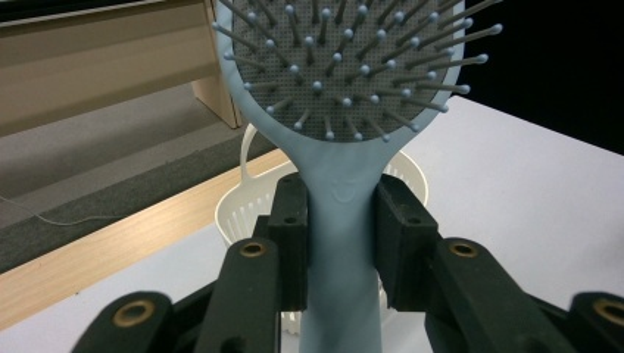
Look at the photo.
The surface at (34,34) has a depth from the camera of 1.075 metres.
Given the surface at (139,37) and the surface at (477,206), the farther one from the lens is the surface at (139,37).
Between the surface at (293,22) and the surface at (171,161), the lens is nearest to the surface at (293,22).
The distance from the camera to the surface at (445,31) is 0.078 metres.
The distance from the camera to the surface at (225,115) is 1.786 metres.
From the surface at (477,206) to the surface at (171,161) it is 1.512 metres.
